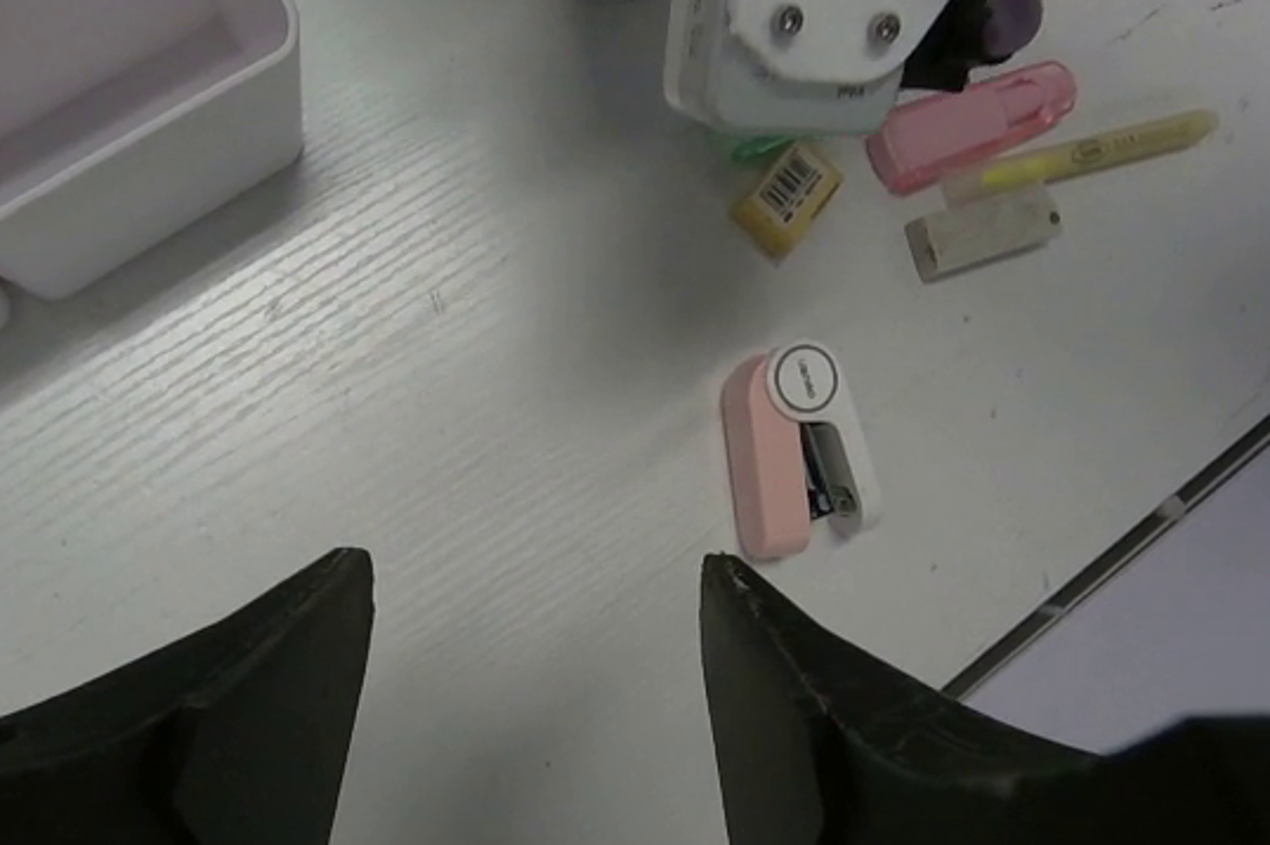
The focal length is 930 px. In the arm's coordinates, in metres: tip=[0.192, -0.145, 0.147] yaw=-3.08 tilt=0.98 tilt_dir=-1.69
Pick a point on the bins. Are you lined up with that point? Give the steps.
Bins: pixel (185, 119)
Going straight down, the gripper lands at: (436, 557)
Error right in the picture ~ -0.065 m
Error up in the picture ~ 0.100 m
Picture right, in the arm's axes = (cos(yaw), sin(yaw)) = (cos(-3.08), sin(-3.08)) = (-0.998, -0.062)
Picture up, in the arm's axes = (-sin(yaw), cos(yaw)) = (0.062, -0.998)
Move = error right * picture right + error up * picture up = -0.065 * (-0.998, -0.062) + 0.100 * (0.062, -0.998) = (0.071, -0.096) m
Goal = tip + move = (0.192, -0.145) + (0.071, -0.096) = (0.263, -0.241) m
Length of the move = sqrt(0.071**2 + (-0.096)**2) = 0.119 m
Lined up (within 0.02 m)? 0.119 >= 0.02, so no
